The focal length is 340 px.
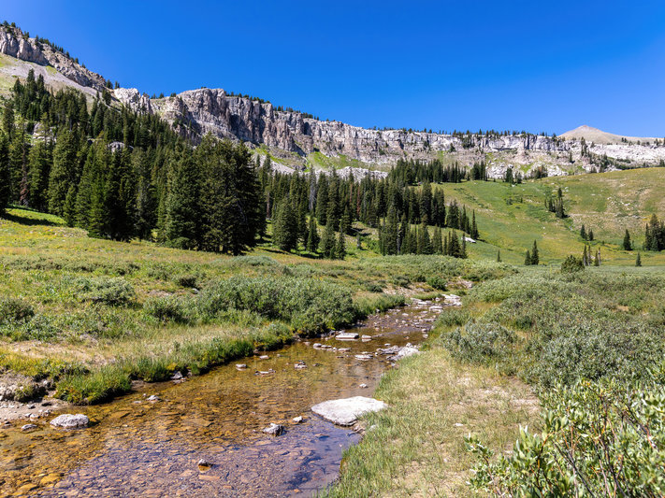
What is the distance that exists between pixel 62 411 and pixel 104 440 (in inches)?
91.0

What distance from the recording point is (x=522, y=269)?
6685 cm

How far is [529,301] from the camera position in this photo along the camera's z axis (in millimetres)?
18102

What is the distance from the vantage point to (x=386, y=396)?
31.7 feet

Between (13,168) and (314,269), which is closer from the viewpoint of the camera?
(314,269)

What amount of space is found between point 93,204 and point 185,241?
1978cm

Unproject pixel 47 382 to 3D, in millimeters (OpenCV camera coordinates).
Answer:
(-7828, 3676, 9271)

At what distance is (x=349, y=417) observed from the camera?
858cm

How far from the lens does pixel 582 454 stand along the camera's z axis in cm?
338

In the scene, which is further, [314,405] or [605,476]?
[314,405]

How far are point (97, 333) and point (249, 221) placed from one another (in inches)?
1364

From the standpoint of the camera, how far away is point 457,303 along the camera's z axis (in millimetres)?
32432

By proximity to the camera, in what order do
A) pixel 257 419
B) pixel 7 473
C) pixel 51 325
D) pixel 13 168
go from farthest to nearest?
pixel 13 168
pixel 51 325
pixel 257 419
pixel 7 473

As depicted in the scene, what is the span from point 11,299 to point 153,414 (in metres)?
9.21

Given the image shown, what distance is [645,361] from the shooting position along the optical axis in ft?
26.6

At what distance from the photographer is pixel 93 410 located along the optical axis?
28.5 feet

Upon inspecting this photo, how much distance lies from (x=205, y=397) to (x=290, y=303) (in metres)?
10.3

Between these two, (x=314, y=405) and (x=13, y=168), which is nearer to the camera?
(x=314, y=405)

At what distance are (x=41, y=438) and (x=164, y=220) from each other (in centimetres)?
5631

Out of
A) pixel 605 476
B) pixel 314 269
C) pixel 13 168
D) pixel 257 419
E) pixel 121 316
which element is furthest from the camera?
pixel 13 168

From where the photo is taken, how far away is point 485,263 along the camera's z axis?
7072 cm

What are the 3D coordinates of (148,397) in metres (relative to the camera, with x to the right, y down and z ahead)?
(-5.26, 4.25, 9.68)

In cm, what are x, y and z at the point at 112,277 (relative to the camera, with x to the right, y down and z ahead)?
(-1233, 164, 1900)
